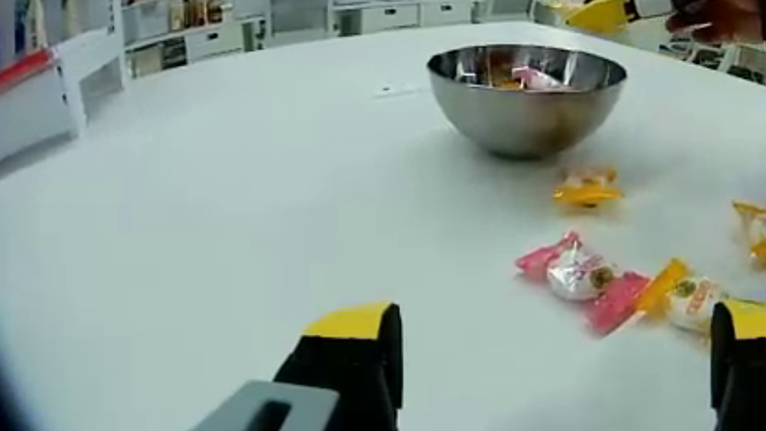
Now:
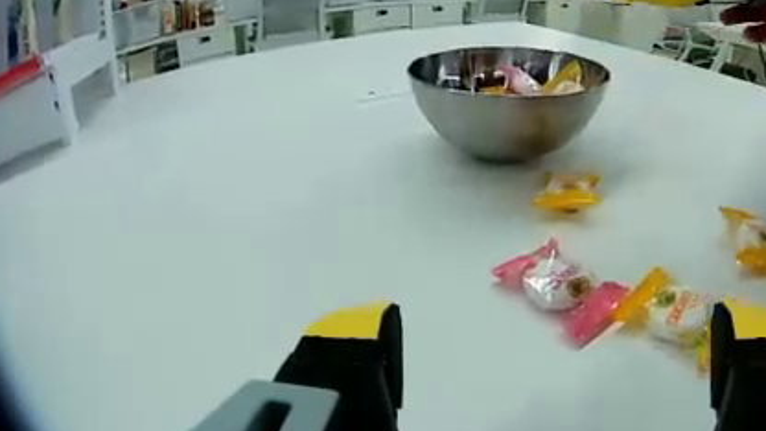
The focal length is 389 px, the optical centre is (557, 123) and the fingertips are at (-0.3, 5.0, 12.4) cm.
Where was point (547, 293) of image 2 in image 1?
[571, 284]
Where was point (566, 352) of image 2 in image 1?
[588, 342]
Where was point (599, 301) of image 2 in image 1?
[621, 291]
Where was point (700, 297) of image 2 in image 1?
[718, 287]
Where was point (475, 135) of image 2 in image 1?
[494, 131]
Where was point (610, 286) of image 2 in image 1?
[631, 276]
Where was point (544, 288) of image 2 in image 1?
[567, 278]
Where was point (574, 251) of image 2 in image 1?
[596, 243]
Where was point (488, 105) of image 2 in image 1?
[508, 101]
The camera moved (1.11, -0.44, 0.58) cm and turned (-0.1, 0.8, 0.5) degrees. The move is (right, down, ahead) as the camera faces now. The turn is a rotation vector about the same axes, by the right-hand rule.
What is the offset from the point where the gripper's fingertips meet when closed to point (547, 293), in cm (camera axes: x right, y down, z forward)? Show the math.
In image 1: (571, 284)
Lens distortion: small
Without the rotation = (571, 284) rotated by (0.1, -0.8, -0.5) degrees = (567, 283)
Disparity in x = 567 - 547 = 20 px
Pixels from centre = 567 - 557 = 10 px
Depth = (focal length * move right - pixels from centre * move ahead) / disparity = (389 * 1.11 - 10 * 0.58) / 20 = (431.79 - 5.8) / 20 = 425.99 / 20 = 21.3 cm
Right of the camera ≈ -0.6 cm
Down from the camera ≈ 10.0 cm
Offset = (right, down, depth) - fingertips = (-0.6, 10.0, 21.3) - (-0.3, 5.0, 12.4) = (-0.3, 5.0, 8.9) cm
Between the fingers? no
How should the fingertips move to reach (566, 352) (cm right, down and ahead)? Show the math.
In image 1: (588, 342)
Lens distortion: too large to triangulate
Estimated depth ≈ 18.2 cm
Right of the camera ≈ 0.5 cm
Down from the camera ≈ 12.2 cm
Offset = (right, down, depth) - fingertips = (0.5, 12.2, 18.2) - (-0.3, 5.0, 12.4) = (0.8, 7.2, 5.8) cm
Between the fingers? no
